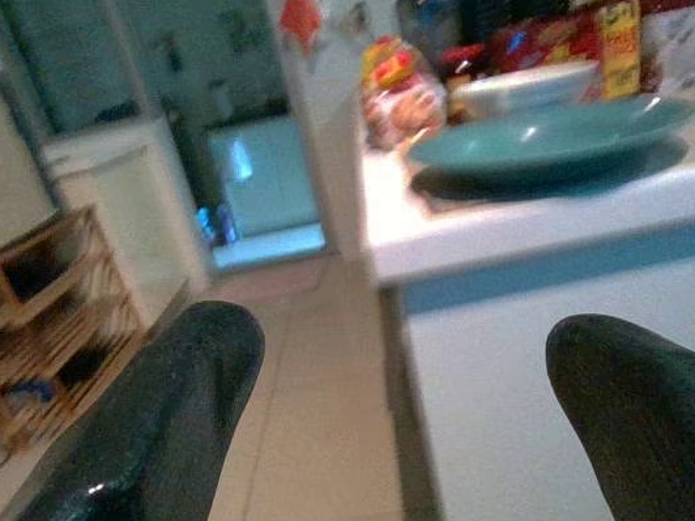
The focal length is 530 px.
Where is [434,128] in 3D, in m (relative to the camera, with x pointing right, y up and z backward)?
(0.113, 0.171, -0.698)

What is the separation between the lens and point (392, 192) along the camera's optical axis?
0.505 metres

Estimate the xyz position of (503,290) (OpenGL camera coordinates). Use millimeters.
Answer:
(123, -24, -416)

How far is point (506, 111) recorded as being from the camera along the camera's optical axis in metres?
0.572

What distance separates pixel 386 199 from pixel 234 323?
0.407m

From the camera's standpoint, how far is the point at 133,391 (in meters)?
0.068

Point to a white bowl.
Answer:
[523,86]

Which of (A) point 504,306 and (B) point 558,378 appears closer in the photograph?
(B) point 558,378

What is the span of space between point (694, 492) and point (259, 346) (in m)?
0.070

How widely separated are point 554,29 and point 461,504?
57.7 centimetres

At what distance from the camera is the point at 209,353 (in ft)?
0.258

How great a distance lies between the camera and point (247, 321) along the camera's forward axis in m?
0.094

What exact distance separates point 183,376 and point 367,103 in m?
0.676

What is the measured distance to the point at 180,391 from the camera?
0.227 ft

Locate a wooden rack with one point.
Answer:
(20, 308)

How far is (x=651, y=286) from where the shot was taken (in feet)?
1.365

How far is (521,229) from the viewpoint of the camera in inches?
15.15

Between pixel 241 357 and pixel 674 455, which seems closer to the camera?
pixel 674 455

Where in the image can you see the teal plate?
[555,131]

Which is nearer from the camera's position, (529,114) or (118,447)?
(118,447)
